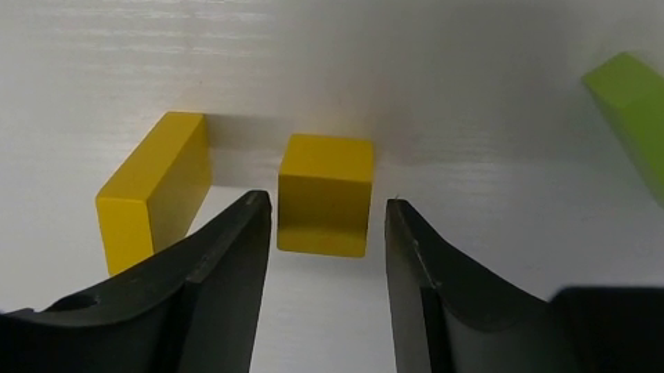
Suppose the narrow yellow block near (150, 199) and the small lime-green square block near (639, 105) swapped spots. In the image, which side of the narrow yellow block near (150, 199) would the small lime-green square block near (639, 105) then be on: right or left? left
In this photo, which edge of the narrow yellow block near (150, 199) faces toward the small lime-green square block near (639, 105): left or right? right
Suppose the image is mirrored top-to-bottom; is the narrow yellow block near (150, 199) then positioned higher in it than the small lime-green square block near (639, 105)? yes
